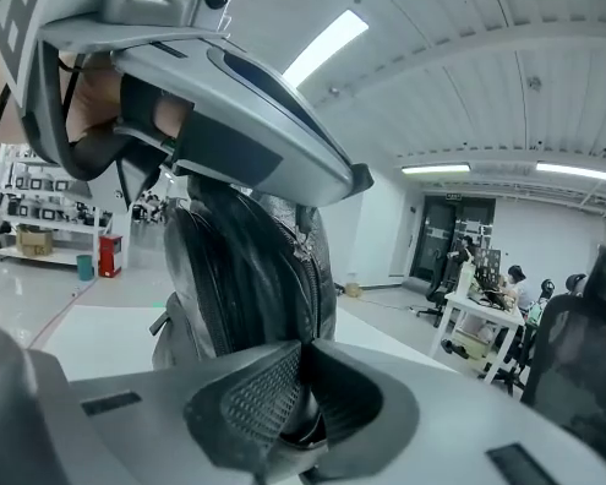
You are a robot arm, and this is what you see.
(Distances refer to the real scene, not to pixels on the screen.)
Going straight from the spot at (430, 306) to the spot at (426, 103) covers 3.36 m.
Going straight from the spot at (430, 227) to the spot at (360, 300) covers 2.93 m.
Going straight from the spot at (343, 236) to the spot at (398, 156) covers 2.05 m.
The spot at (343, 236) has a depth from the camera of 3.43 m.
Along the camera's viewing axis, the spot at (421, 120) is 2.08 m out.
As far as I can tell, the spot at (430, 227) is 4.20 m from the camera.
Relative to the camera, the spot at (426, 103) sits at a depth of 1.72 m.
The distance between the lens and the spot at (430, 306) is 3.01 m.
